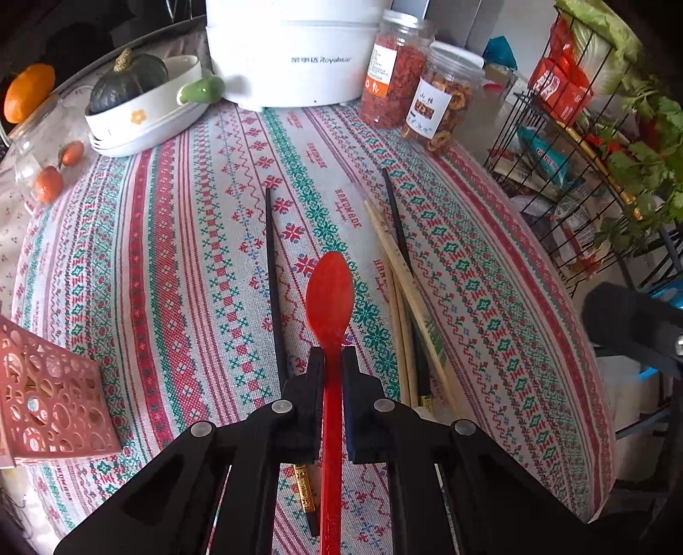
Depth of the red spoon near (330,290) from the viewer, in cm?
13.5 cm.
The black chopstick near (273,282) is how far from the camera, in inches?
6.7 in.
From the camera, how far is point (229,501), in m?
0.040 m.
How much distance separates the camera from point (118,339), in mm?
137 mm.
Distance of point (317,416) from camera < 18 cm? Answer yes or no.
Yes.
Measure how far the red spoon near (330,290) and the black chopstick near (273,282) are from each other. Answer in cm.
5.2 cm.
